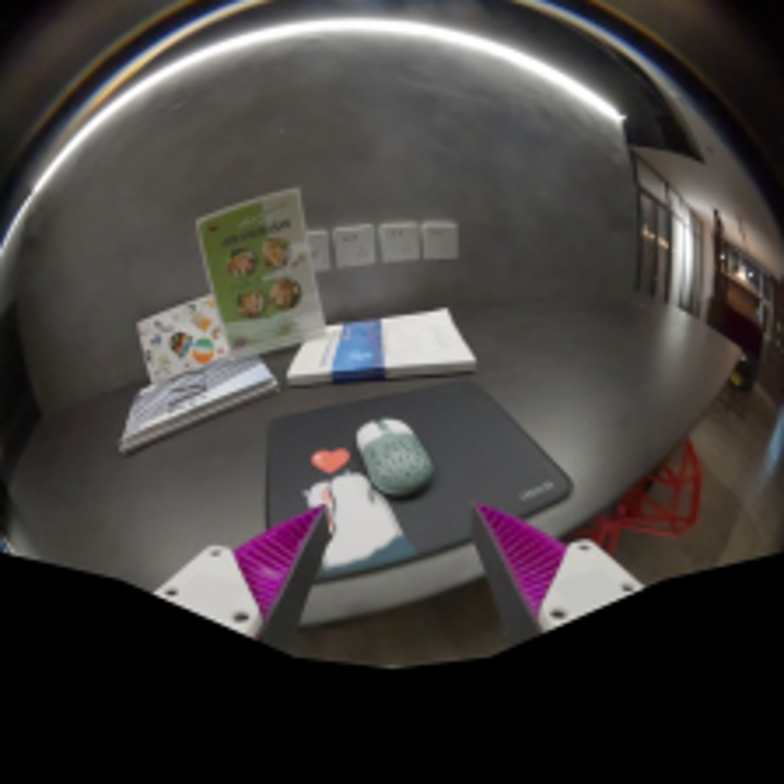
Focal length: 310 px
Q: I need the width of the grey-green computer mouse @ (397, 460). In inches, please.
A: 2.0 inches
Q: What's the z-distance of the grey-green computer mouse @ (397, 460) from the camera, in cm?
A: 28.2 centimeters
